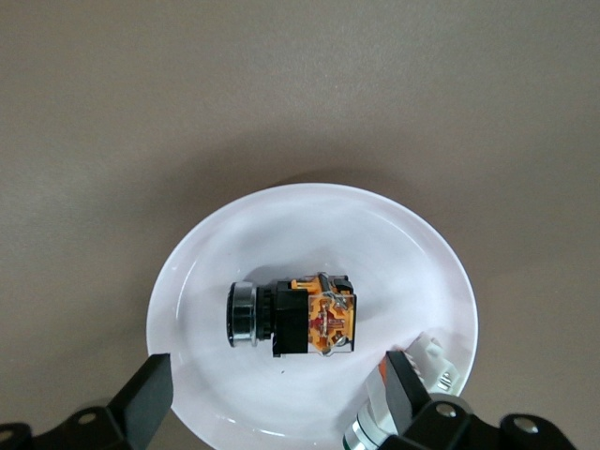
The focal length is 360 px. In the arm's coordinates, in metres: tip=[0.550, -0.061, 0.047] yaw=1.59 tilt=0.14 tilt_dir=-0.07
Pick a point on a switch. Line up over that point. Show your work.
Switch: pixel (292, 316)
Going straight down, the gripper lands at: (281, 328)
Error right in the picture ~ 0.006 m
Error up in the picture ~ 0.007 m
Picture right, in the arm's axes = (cos(yaw), sin(yaw)) = (cos(1.59), sin(1.59)) = (-0.019, 1.000)
Picture up, in the arm's axes = (-sin(yaw), cos(yaw)) = (-1.000, -0.019)
Move = error right * picture right + error up * picture up = 0.006 * (-0.019, 1.000) + 0.007 * (-1.000, -0.019) = (-0.007, 0.006) m
Goal = tip + move = (0.550, -0.061) + (-0.007, 0.006) = (0.543, -0.055) m
Distance to move = sqrt((-0.007)**2 + 0.006**2) = 0.009 m
Already lined up (within 0.02 m)? 0.009 < 0.02, so yes
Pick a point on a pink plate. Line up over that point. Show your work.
Pink plate: pixel (310, 221)
Going straight down, the gripper lands at: (281, 328)
Error right in the picture ~ 0.016 m
Error up in the picture ~ 0.051 m
Picture right, in the arm's axes = (cos(yaw), sin(yaw)) = (cos(1.59), sin(1.59)) = (-0.019, 1.000)
Picture up, in the arm's axes = (-sin(yaw), cos(yaw)) = (-1.000, -0.019)
Move = error right * picture right + error up * picture up = 0.016 * (-0.019, 1.000) + 0.051 * (-1.000, -0.019) = (-0.051, 0.015) m
Goal = tip + move = (0.550, -0.061) + (-0.051, 0.015) = (0.499, -0.046) m
Distance to move = sqrt((-0.051)**2 + 0.015**2) = 0.053 m
Already lined up (within 0.02 m)? 0.053 >= 0.02, so no
